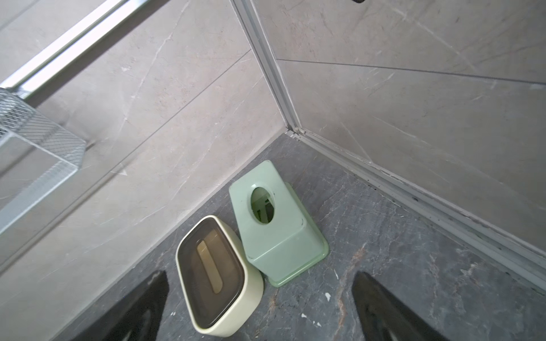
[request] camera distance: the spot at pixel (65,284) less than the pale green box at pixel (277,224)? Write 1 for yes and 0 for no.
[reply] 0
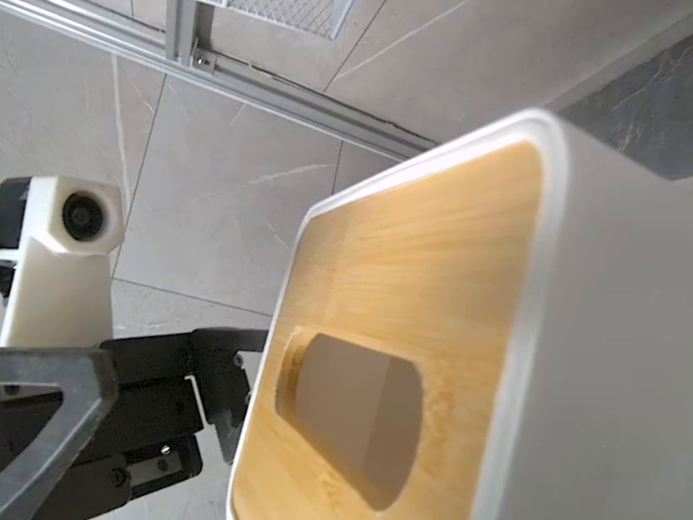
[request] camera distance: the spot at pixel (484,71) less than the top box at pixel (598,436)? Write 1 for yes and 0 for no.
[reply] 0
